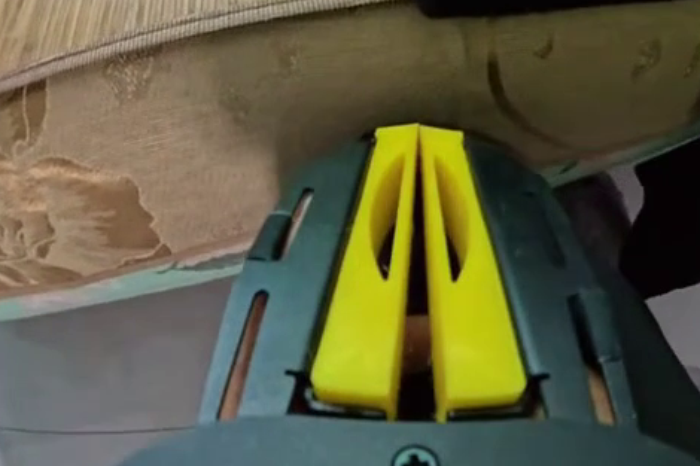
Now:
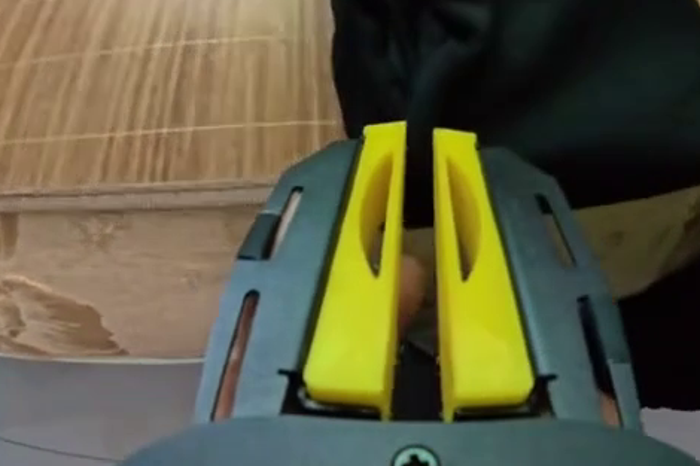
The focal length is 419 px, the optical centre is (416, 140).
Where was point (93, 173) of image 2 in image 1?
[128, 25]
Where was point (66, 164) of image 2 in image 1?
[99, 25]
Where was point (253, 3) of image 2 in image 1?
out of view
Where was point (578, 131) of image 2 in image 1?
out of view
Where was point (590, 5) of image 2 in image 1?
out of view
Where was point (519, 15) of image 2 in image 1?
out of view
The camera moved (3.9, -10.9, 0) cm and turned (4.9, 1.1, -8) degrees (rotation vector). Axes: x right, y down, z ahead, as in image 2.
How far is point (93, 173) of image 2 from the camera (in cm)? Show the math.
Match in image 1: (128, 25)
Lens distortion: too large to triangulate
Depth by eye ≈ 24.7 cm
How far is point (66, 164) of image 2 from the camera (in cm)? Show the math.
Match in image 1: (99, 25)
Lens distortion: too large to triangulate
Depth by eye ≈ 24.5 cm
